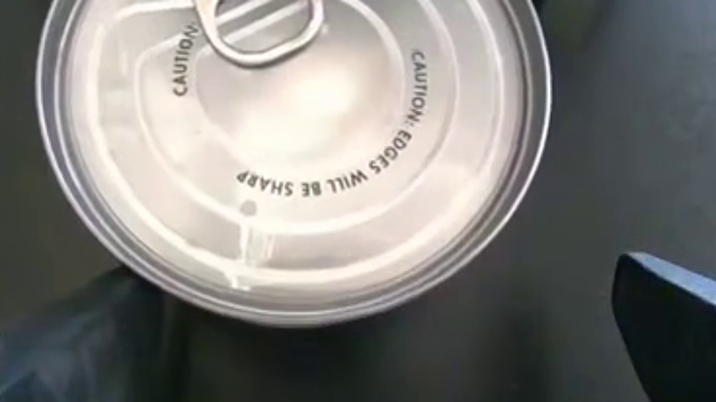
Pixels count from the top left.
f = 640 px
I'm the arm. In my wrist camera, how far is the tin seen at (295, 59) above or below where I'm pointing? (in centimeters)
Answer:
up: 3.9 cm
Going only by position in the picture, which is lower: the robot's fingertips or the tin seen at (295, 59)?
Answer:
the robot's fingertips
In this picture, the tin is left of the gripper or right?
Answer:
left
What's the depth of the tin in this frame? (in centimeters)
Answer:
10.2 cm
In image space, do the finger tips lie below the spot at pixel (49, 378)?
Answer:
no
